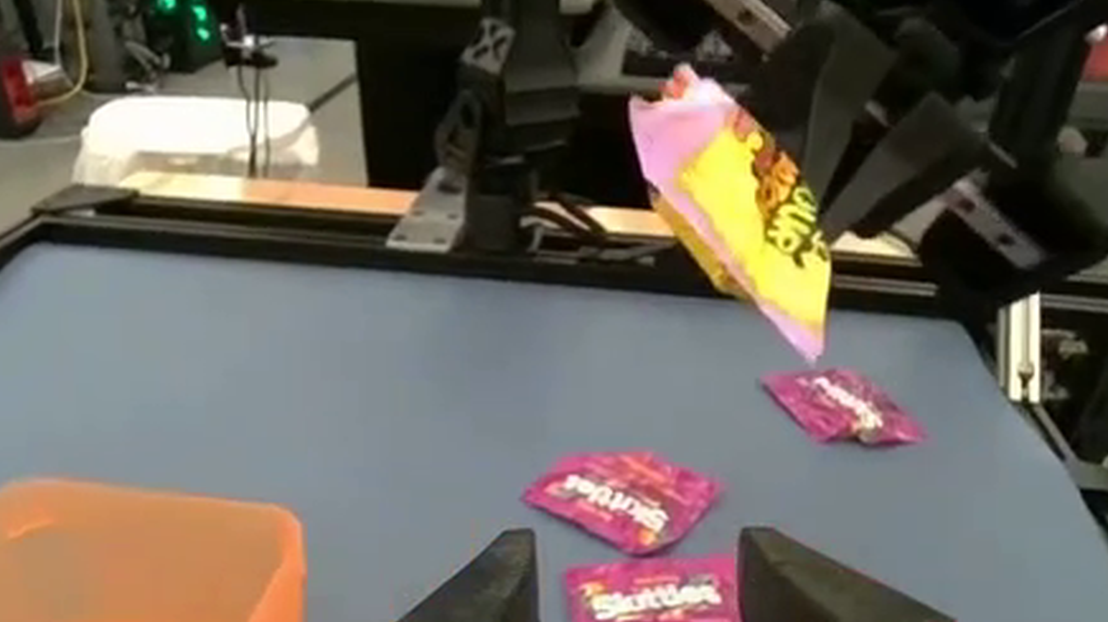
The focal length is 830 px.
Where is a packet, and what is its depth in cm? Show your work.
Position in the image: (740, 211)
Endpoints: (656, 99), (824, 313)
Size in the image = sqrt((824 - 656)**2 + (313 - 99)**2) = 272 px
True size ~ 7.0 cm
Distance from the camera = focal length * true size / size in the image = 830 * 7.0 / 272 = 21.4 cm
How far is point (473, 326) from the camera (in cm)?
57.5
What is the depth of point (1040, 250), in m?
0.289
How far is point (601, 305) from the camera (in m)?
0.610
